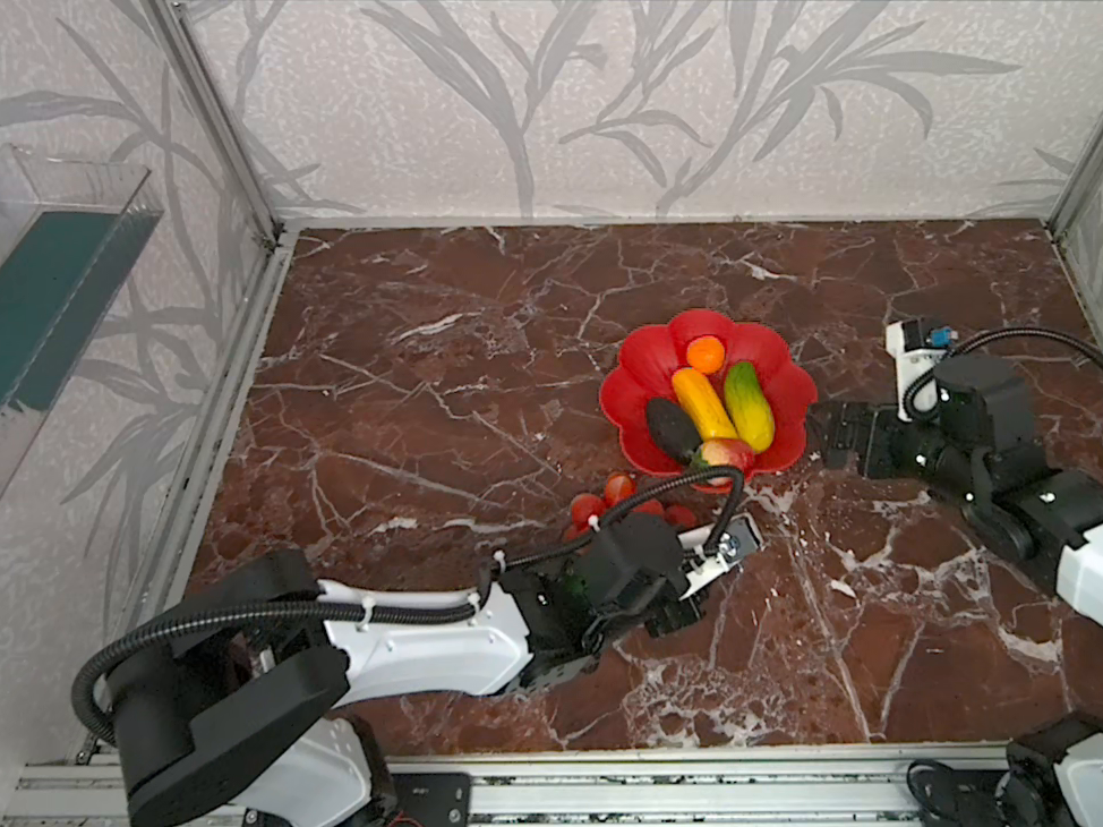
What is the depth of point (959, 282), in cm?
118.5
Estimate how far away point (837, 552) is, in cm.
92.3
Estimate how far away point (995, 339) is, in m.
0.72
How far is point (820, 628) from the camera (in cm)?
87.0
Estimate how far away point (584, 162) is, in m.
1.20
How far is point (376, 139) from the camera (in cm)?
116.2
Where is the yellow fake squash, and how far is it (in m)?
(711, 417), 0.980 m
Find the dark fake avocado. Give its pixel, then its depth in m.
(672, 429), 0.969 m
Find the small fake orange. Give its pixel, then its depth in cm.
(706, 354), 104.5 cm
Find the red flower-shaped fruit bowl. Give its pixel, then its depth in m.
(649, 357), 1.062 m
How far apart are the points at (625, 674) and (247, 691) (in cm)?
48.0
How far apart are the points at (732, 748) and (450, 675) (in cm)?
36.5
